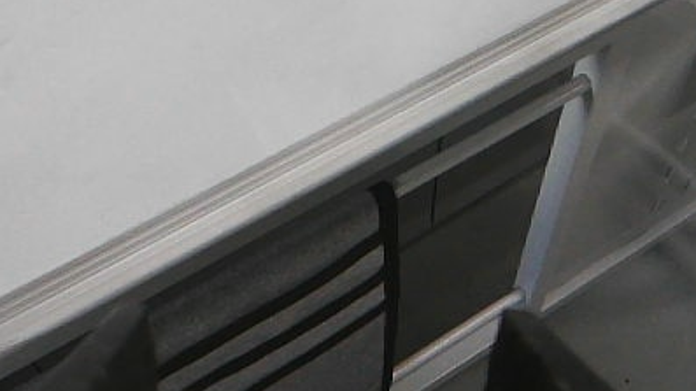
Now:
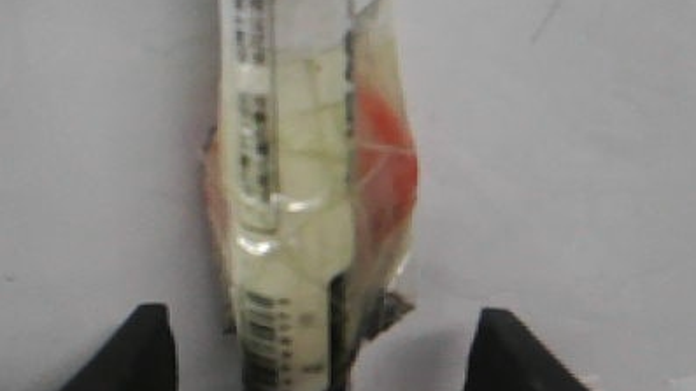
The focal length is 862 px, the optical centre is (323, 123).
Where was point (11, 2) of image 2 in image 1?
out of view
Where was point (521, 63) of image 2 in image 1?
out of view
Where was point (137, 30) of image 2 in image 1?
out of view
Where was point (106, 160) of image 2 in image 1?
out of view
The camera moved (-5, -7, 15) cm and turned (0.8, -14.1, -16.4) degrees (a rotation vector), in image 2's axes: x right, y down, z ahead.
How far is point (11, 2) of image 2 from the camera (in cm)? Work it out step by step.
Same point in image 1: out of view, so can't triangulate
Depth ≈ 11.4 cm
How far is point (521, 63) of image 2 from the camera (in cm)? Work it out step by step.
Same point in image 1: out of view, so can't triangulate
Depth ≈ 12.5 cm
